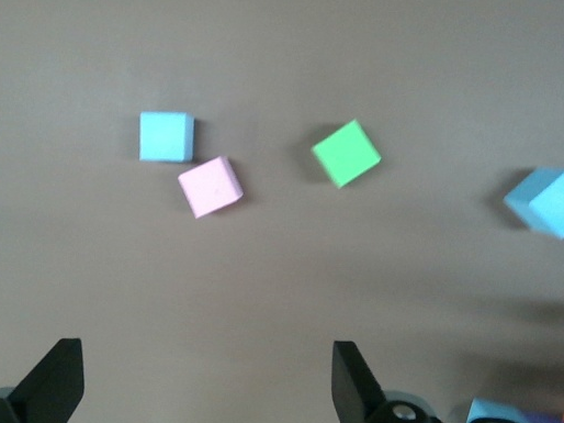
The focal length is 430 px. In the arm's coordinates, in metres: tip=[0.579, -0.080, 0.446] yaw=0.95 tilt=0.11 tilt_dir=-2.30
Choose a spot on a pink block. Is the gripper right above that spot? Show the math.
Pink block: at (212, 188)
Going straight down, the gripper lands at: (260, 223)
Offset right in the image: about -0.059 m
Offset up in the image: about 0.054 m
Image right, in the arm's axes = (cos(yaw), sin(yaw)) = (cos(0.95), sin(0.95)) = (0.582, 0.813)
Image up, in the arm's axes = (-sin(yaw), cos(yaw)) = (-0.813, 0.582)
Move = offset right * image right + offset up * image up = -0.059 * (0.582, 0.813) + 0.054 * (-0.813, 0.582) = (-0.078, -0.017) m
Goal = tip + move = (0.579, -0.080) + (-0.078, -0.017) = (0.501, -0.097) m
Distance to move = sqrt((-0.078)^2 + (-0.017)^2) = 0.080 m
Lined up (within 0.02 m)? 0.080 >= 0.02, so no
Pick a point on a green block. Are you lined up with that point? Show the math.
Green block: at (346, 153)
Going straight down, the gripper lands at: (260, 223)
Offset right in the image: about 0.111 m
Offset up in the image: about 0.096 m
Image right, in the arm's axes = (cos(yaw), sin(yaw)) = (cos(0.95), sin(0.95)) = (0.582, 0.813)
Image up, in the arm's axes = (-sin(yaw), cos(yaw)) = (-0.813, 0.582)
Move = offset right * image right + offset up * image up = 0.111 * (0.582, 0.813) + 0.096 * (-0.813, 0.582) = (-0.013, 0.146) m
Goal = tip + move = (0.579, -0.080) + (-0.013, 0.146) = (0.566, 0.066) m
Distance to move = sqrt((-0.013)^2 + 0.146^2) = 0.147 m
Lined up (within 0.02 m)? 0.147 >= 0.02, so no
